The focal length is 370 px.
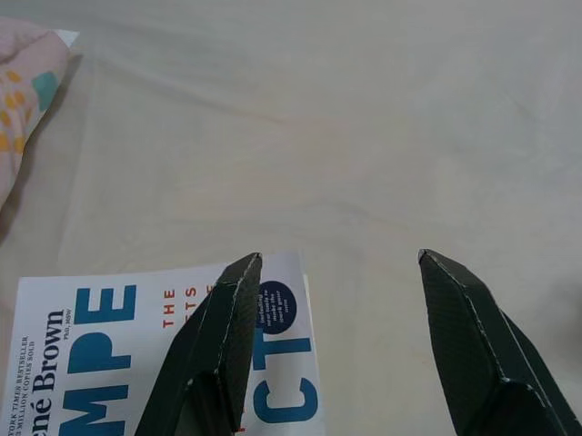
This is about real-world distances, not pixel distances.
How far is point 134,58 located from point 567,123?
0.51 m

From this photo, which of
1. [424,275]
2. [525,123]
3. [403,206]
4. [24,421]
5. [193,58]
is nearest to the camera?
[424,275]

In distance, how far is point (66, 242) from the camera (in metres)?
0.32

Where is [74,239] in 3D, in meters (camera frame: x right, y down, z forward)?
(-0.191, 0.017, 0.317)

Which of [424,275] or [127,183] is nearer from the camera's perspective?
[424,275]

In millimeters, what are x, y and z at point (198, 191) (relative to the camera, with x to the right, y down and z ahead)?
(-90, -27, 345)

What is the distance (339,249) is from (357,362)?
3.56 inches

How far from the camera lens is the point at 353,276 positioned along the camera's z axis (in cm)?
28.6

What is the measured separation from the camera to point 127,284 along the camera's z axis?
0.25 metres

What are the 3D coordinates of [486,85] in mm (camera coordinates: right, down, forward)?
(216, -153, 416)

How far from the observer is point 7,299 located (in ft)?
0.92

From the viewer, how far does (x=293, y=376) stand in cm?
22.2

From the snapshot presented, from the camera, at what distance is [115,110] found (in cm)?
41.6

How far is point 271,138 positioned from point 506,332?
334 millimetres

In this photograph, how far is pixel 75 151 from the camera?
38.0cm

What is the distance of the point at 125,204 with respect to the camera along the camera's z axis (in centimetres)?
33.8

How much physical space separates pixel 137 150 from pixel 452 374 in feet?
1.22

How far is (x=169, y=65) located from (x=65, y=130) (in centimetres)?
14.7

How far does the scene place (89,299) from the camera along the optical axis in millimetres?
240

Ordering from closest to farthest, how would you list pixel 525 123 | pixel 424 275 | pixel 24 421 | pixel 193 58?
pixel 424 275, pixel 24 421, pixel 525 123, pixel 193 58

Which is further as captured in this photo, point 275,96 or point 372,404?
point 275,96

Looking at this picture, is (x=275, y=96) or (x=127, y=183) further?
(x=275, y=96)

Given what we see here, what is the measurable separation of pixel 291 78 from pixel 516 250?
301mm
